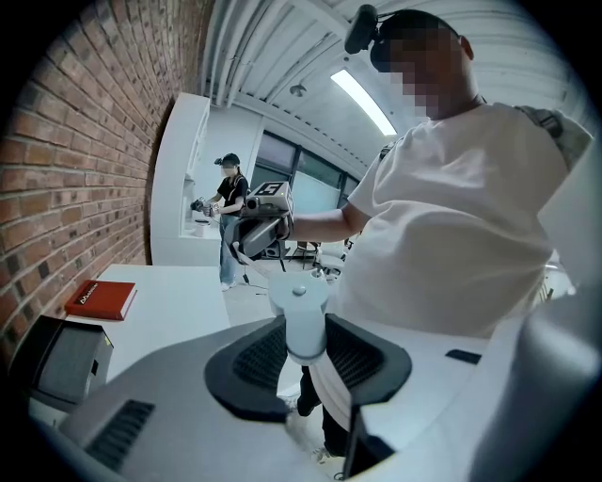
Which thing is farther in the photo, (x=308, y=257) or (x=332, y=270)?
(x=308, y=257)

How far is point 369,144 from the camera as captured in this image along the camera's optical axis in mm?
2634

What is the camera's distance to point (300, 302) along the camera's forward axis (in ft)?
0.359

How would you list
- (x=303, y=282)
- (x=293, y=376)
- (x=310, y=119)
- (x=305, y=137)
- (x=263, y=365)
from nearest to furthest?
(x=263, y=365)
(x=303, y=282)
(x=293, y=376)
(x=310, y=119)
(x=305, y=137)

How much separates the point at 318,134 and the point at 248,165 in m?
1.658

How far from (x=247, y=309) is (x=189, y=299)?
3.710 ft

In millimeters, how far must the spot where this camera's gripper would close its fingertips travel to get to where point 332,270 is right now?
2500

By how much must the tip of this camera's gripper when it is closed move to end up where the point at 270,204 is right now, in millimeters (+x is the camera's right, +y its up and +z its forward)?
(-71, 130, 156)

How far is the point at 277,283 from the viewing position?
0.401 feet

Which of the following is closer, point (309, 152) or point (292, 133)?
point (292, 133)

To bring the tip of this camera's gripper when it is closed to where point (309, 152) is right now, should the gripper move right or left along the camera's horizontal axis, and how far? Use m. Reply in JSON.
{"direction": "right", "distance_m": 0.162}

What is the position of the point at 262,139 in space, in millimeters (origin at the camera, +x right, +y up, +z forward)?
(-781, 2047, 2364)

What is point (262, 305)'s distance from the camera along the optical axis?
1.556 metres

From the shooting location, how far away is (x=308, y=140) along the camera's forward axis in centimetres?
259.5

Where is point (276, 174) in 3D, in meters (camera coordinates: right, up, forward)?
(-0.557, 1.452, 2.763)

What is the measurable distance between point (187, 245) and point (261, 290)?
1.118 metres

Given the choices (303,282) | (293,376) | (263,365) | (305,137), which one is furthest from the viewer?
(305,137)

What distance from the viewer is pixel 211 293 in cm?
51.3

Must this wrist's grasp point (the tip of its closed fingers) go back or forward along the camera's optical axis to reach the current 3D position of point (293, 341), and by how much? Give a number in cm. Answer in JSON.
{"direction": "back", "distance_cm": 2.1}

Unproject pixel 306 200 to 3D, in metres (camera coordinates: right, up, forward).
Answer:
(0.083, 1.059, 3.392)

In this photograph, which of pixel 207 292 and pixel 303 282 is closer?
pixel 303 282

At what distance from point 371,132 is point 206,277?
11.027ft

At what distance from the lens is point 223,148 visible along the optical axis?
6.048 feet

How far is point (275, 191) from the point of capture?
0.269 metres

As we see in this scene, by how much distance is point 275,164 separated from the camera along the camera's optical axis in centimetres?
268.4

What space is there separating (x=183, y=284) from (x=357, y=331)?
702mm

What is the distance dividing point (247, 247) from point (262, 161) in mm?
2937
